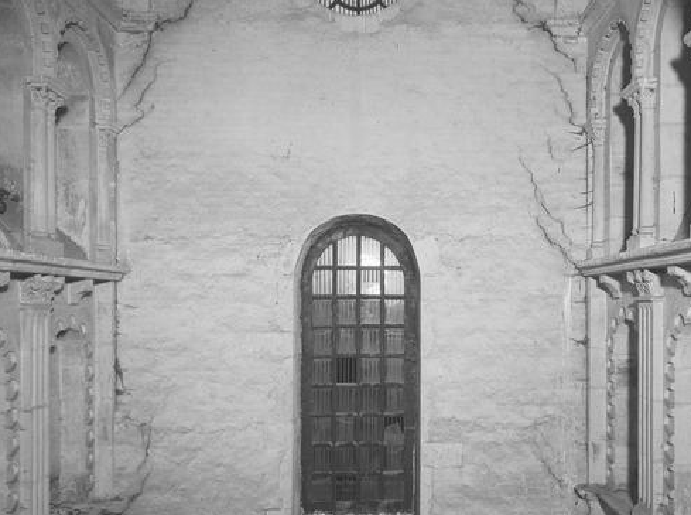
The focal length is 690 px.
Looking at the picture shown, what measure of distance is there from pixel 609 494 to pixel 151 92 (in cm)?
640

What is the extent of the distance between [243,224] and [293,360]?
1578 mm

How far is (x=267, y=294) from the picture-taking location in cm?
758

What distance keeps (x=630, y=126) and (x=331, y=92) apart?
10.4ft

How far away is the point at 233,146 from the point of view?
25.1 ft

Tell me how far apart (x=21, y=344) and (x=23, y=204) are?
3.90 ft

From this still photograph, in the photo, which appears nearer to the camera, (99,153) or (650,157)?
(650,157)

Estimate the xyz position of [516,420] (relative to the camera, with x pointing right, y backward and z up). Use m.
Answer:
(1.87, -7.39, -1.79)

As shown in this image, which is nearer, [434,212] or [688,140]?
[688,140]

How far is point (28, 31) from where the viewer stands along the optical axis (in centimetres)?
610

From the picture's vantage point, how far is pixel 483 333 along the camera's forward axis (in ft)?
24.5

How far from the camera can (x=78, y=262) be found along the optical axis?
6426 millimetres

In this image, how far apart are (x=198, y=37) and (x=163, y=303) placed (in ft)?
9.64

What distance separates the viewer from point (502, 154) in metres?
7.54

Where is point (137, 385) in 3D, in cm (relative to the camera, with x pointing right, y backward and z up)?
(-225, -757, -139)

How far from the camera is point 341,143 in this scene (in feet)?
25.1

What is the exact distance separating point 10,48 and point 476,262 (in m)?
4.86

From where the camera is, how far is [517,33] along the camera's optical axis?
761 cm

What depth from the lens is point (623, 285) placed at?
6.61m

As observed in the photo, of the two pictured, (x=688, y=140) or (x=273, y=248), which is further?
(x=273, y=248)

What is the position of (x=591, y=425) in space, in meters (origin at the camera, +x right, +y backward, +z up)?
(2.64, -7.21, -1.80)
